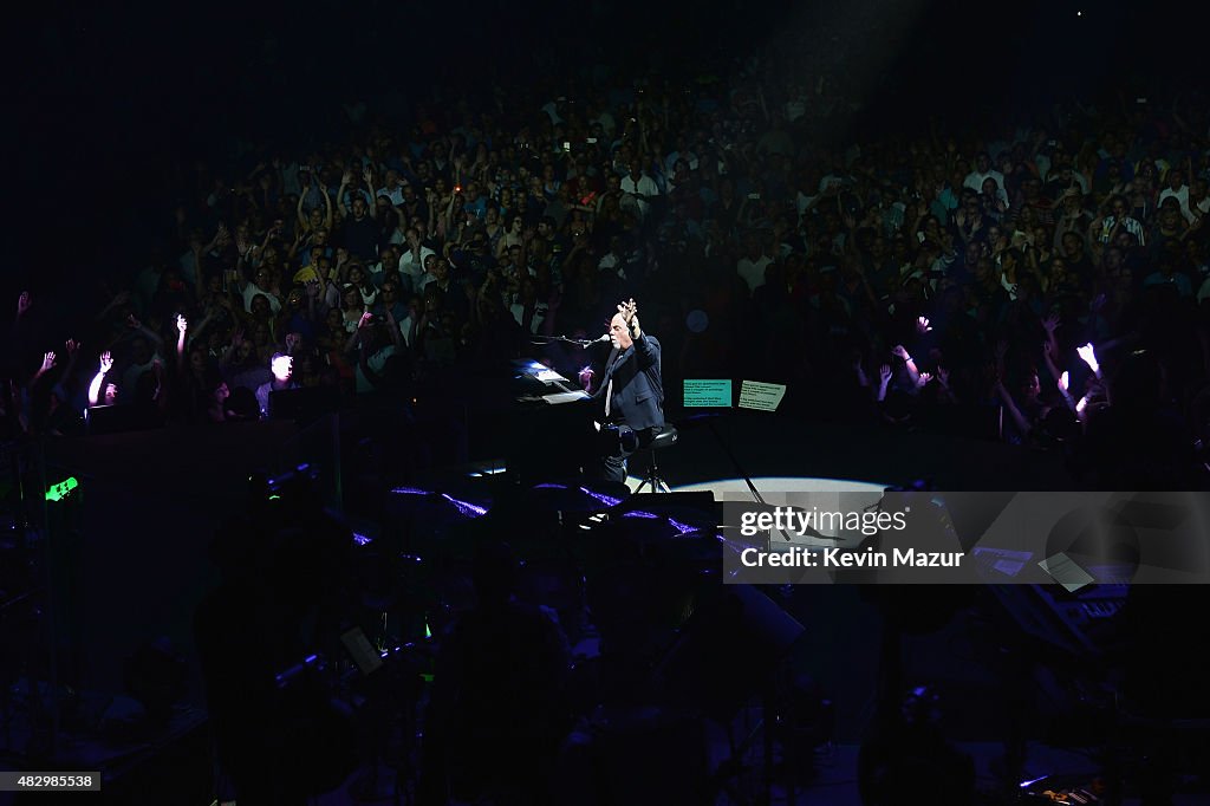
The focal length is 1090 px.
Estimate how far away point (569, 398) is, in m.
8.984
